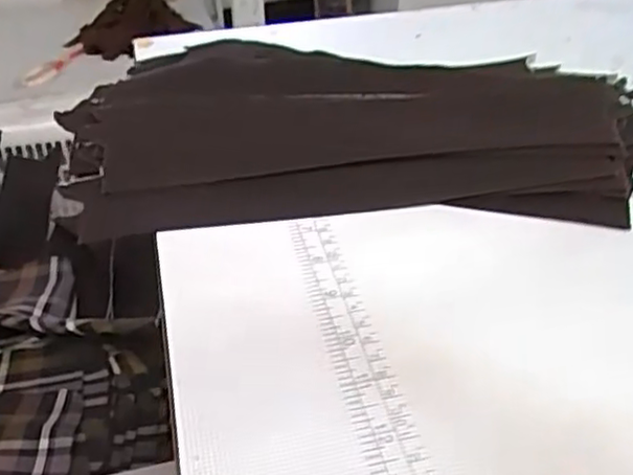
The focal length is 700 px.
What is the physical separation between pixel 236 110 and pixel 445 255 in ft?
0.499

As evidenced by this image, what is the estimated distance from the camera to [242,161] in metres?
0.390

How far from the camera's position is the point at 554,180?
37.3 centimetres

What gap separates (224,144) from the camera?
15.57 inches

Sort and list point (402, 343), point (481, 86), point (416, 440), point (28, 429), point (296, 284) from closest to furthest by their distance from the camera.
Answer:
1. point (416, 440)
2. point (402, 343)
3. point (296, 284)
4. point (481, 86)
5. point (28, 429)

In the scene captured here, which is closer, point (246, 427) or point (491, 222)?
point (246, 427)

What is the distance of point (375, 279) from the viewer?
1.072 ft

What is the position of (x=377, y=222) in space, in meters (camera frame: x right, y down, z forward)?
(0.032, -0.008, 0.365)

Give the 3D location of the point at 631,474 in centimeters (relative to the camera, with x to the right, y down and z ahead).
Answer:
(11.1, 8.4, 24.7)

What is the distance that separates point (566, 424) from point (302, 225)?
0.530 feet

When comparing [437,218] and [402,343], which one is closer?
[402,343]

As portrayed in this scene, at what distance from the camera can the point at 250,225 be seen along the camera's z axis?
364 millimetres

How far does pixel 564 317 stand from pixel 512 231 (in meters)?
0.061

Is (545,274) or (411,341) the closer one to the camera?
(411,341)

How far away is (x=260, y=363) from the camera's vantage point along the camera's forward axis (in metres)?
0.292

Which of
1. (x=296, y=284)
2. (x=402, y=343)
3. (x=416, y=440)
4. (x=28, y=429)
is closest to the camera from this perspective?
(x=416, y=440)

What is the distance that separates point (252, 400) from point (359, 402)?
0.137ft

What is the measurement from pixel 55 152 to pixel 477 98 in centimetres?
47.5

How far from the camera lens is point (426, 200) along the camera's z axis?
1.227 feet

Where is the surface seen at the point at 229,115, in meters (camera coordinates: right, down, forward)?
(-0.050, -0.070, 0.406)

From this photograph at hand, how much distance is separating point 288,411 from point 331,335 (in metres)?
0.044

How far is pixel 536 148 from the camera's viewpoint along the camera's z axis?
0.381m

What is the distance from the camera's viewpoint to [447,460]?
0.254 m
